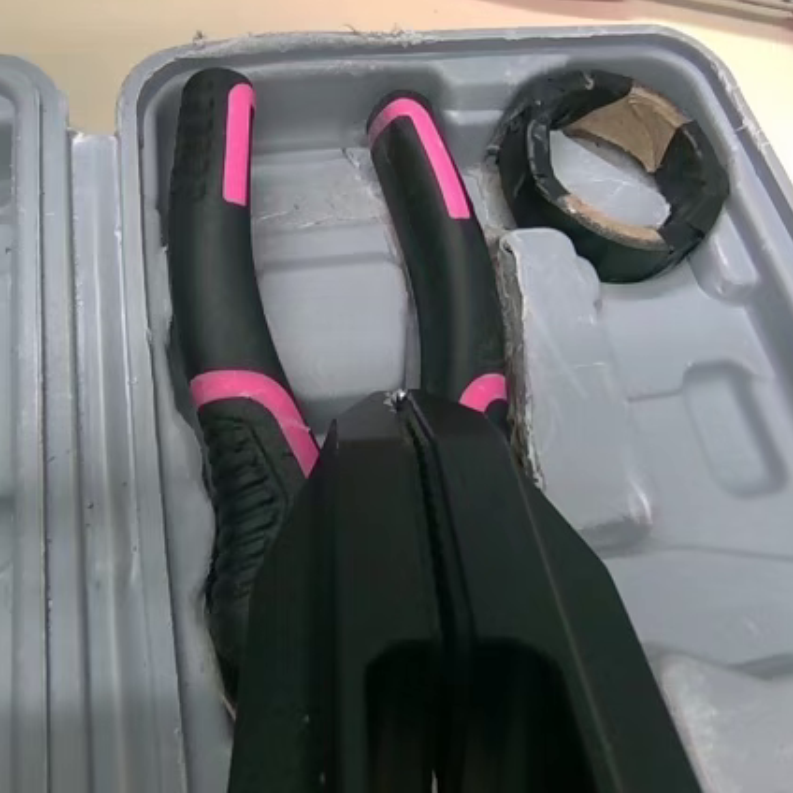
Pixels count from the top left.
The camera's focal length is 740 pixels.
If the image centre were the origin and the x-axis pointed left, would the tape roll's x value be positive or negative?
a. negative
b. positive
a.
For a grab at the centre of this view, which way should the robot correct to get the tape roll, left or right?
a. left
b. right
b.
